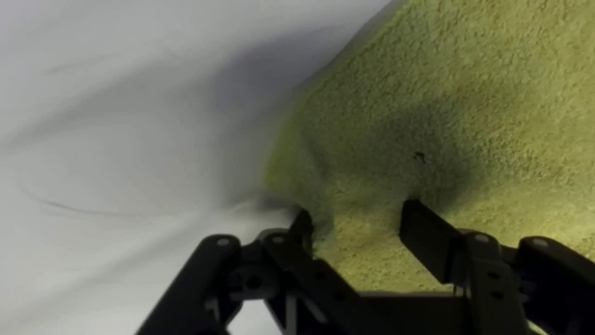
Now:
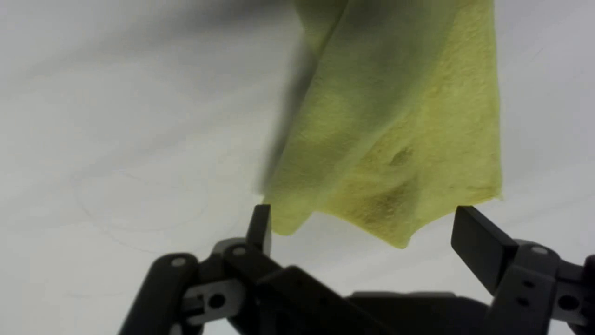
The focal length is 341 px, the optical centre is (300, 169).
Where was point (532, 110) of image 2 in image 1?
out of view
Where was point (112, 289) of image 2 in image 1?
out of view
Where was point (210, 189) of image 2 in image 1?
out of view
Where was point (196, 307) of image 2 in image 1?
on the gripper
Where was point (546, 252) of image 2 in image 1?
on the gripper
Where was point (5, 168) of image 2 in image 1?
out of view
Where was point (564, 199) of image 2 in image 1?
out of view
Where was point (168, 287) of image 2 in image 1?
on the gripper
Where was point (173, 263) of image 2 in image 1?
on the gripper
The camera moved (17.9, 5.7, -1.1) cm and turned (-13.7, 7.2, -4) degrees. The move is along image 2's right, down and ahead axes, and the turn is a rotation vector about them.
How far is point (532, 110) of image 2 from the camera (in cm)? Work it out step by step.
Same point in image 1: out of view, so can't triangulate
Depth: about 25.8 cm
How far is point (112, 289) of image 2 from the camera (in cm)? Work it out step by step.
Same point in image 1: out of view, so can't triangulate
Depth: about 29.1 cm
